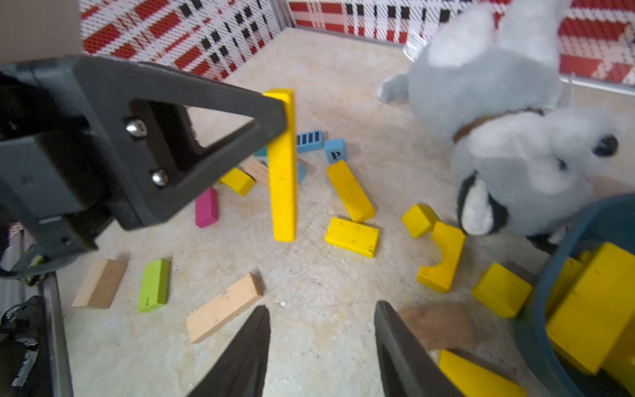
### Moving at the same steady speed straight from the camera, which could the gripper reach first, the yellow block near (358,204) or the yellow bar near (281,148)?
the yellow bar

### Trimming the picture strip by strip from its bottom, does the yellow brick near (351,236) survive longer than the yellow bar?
no

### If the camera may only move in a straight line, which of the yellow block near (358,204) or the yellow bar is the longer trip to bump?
the yellow block

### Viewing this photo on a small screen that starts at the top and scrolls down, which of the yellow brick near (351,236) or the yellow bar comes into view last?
the yellow brick

